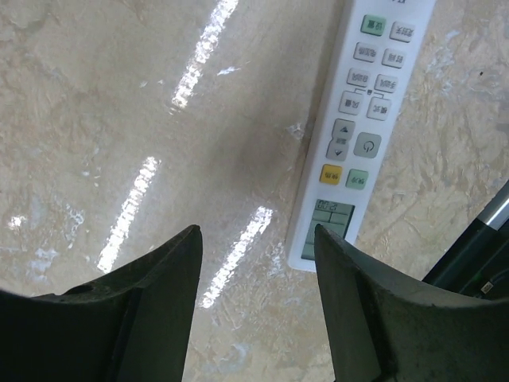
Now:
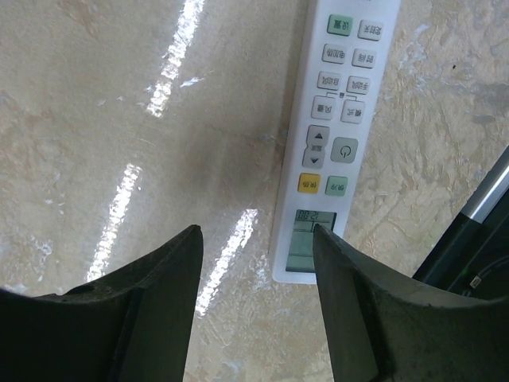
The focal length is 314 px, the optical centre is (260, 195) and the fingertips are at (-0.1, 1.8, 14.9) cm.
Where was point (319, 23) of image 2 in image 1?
[353, 22]
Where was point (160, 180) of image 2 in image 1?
[190, 161]
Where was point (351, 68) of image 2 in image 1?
[381, 67]
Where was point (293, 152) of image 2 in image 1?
[318, 143]
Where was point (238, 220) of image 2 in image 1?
[259, 206]
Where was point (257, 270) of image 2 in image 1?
[272, 256]
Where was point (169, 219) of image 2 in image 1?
[195, 199]
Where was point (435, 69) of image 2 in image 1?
[462, 75]
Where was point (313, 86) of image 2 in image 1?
[343, 81]
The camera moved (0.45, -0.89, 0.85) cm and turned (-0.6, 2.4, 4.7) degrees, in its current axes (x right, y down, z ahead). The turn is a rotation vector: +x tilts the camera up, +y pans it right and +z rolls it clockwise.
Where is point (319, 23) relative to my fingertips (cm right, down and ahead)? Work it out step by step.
Match in image 1: (353, 22)
Lens distortion: small
Corrected for the turn = (353, 22) rotated by (0.6, -2.4, -4.7) degrees = (325, 13)
Shift in y = 13 - 23 = -10 px
Pixels from centre = 13 - 195 = -182 px
Depth = (focal length × move down - pixels from centre × move ahead) / shift = (314 × (-0.89) - (-182) × 0.85) / (-10) = (-279.46 - (-154.7)) / (-10) = -124.76 / (-10) = 12.5 cm
Right of the camera = (x - centre x) × depth / focal length = (319 - 260) × 12.5 / 314 = 2.3 cm
Down from the camera = (y - centre y) × depth / focal length = (23 - 195) × 12.5 / 314 = -6.8 cm
Offset = (right, down, depth) - fingertips = (2.3, -6.8, 12.5) - (-0.1, 1.8, 14.9) = (2.4, -8.6, -2.4) cm
Is that point where the fingertips would close? no
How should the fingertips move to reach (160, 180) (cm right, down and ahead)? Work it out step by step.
Match in image 1: (190, 161)
Lens distortion: small
Corrected for the turn = (190, 161) rotated by (0.6, -2.4, -4.7) degrees = (173, 164)
Shift in y = 164 - 180 = -16 px
Pixels from centre = 164 - 195 = -31 px
Depth = (focal length × move down - pixels from centre × move ahead) / shift = (314 × (-0.89) - (-31) × 0.85) / (-16) = (-279.46 - (-26.35)) / (-16) = -253.11 / (-16) = 15.8 cm
Right of the camera = (x - centre x) × depth / focal length = (160 - 260) × 15.8 / 314 = -5.0 cm
Down from the camera = (y - centre y) × depth / focal length = (180 - 195) × 15.8 / 314 = -0.8 cm
Offset = (right, down, depth) - fingertips = (-5.0, -0.8, 15.8) - (-0.1, 1.8, 14.9) = (-4.9, -2.6, 0.9) cm
Is that point where the fingertips would close? no
